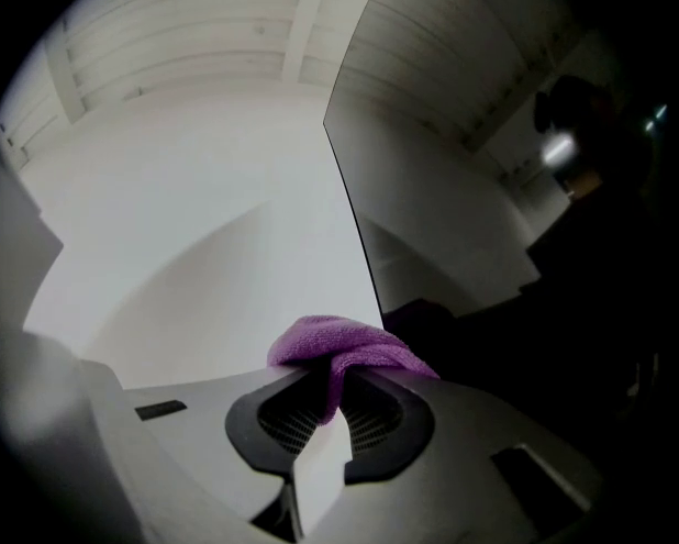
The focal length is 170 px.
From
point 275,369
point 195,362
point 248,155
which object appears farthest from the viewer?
point 248,155

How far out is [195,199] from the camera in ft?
0.648

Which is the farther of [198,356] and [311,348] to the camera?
[198,356]

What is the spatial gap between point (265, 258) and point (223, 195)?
0.137 meters

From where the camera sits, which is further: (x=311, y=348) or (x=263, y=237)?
(x=263, y=237)

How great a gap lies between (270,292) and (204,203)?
0.179m

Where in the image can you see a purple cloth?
(341, 342)

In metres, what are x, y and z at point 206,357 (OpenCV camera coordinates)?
(-0.144, 0.094, 0.139)

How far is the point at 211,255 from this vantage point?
18.0cm

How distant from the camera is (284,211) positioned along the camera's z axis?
238 millimetres

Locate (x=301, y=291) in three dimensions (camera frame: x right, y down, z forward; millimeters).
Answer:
(-47, 25, 201)

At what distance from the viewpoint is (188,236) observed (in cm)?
17.7

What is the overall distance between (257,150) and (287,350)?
0.378 metres

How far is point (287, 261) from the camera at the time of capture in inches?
8.30

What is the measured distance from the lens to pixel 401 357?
3.54 inches

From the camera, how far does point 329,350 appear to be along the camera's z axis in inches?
3.74

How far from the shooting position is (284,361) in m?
0.093

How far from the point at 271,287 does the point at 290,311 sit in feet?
0.122
